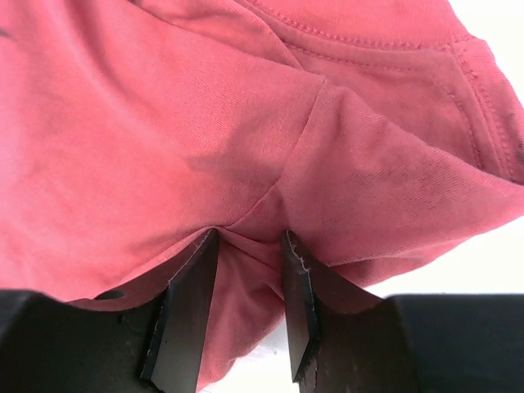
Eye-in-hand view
[request] depth of the salmon-red t-shirt at <205, 122>
Answer in cm.
[reply] The salmon-red t-shirt at <205, 122> sits about 13.5 cm away.
[request] camera to the spot at <2, 104> distance pls
Answer in cm.
[reply] Maybe 15.0 cm.
[request] whether the spot at <359, 298> is farther from the viewer than the spot at <121, 82>
Reply YES or NO.
[reply] NO
